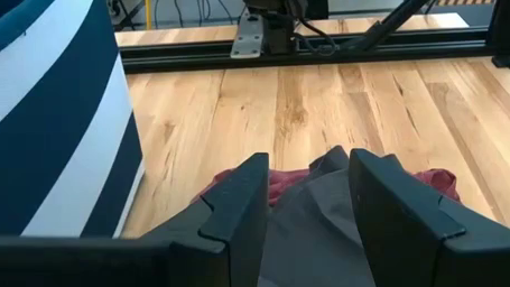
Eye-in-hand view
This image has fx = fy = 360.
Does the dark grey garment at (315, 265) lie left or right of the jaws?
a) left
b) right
b
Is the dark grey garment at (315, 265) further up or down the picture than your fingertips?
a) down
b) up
a
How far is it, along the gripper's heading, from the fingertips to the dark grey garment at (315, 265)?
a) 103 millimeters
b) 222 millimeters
a
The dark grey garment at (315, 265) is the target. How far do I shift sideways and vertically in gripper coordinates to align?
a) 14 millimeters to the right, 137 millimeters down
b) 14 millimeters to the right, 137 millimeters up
a
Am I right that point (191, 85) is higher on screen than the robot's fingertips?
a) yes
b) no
a
